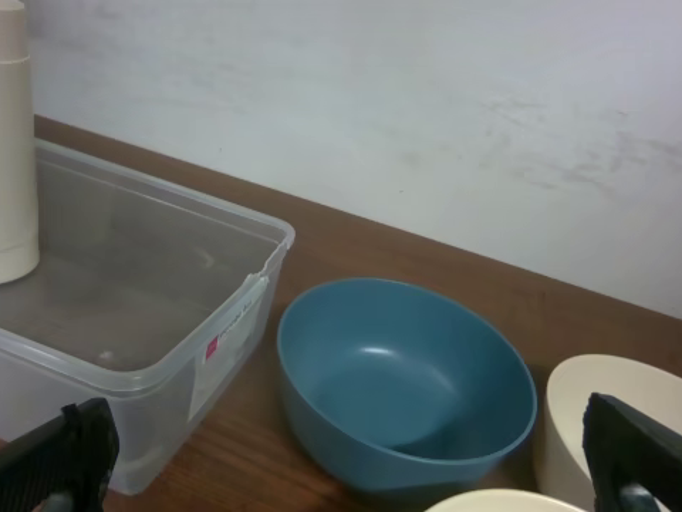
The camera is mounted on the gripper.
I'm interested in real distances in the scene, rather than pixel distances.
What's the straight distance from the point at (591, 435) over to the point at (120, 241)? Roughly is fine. ~38cm
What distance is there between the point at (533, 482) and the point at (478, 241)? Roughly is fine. That's roughly 36cm.
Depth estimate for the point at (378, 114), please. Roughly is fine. About 59cm from the camera.
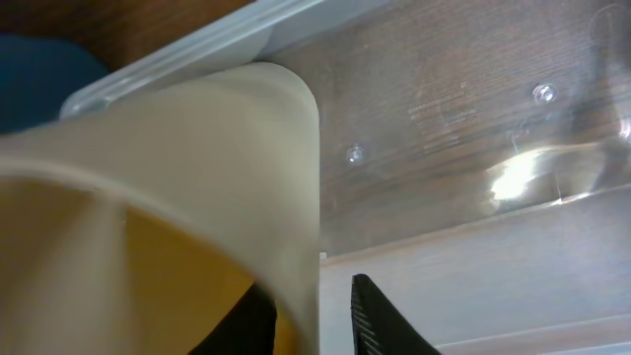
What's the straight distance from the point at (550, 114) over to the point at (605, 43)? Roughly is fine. ~4cm
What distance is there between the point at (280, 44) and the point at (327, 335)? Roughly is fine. That's roughly 25cm.
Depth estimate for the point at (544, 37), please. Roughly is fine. About 18cm from the camera.
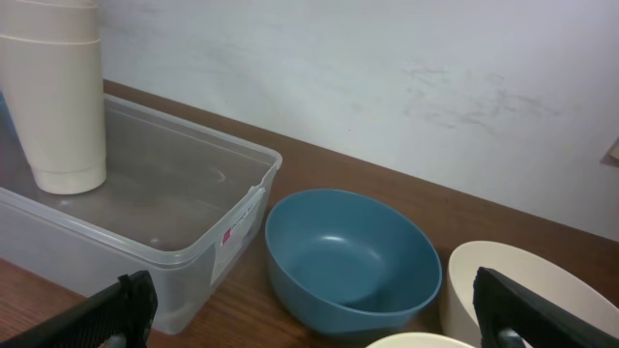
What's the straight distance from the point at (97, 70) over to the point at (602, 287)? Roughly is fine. ~70cm
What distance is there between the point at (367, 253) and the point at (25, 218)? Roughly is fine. That's roughly 31cm.
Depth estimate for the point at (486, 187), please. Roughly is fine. About 60cm from the camera.
